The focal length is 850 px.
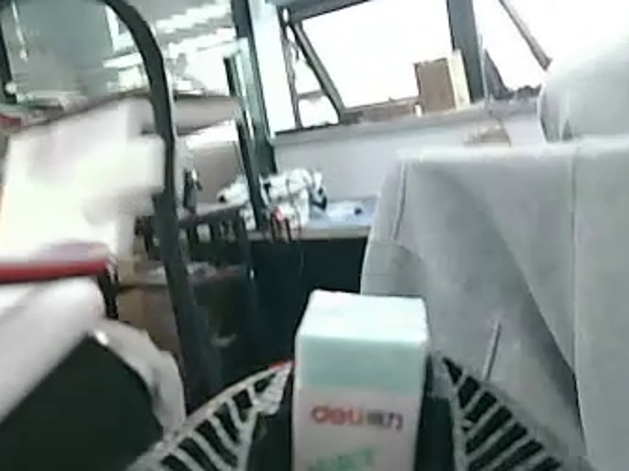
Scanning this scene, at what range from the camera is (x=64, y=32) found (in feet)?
9.87

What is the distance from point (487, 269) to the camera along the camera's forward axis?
0.63 metres

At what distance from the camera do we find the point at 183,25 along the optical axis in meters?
3.04

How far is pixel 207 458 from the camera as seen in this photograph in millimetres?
109

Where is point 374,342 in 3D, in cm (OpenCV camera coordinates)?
(0.8, 1.5, 11.8)

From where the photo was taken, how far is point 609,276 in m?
0.54

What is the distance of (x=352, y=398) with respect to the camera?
0.12 m

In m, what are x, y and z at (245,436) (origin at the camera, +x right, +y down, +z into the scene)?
(-0.009, 0.026, 0.113)

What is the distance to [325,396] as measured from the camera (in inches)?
4.74

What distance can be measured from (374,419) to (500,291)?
527 millimetres

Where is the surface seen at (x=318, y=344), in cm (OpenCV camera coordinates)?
(0.1, 1.5, 11.9)

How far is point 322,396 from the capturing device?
0.12 metres

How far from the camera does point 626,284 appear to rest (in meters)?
0.53
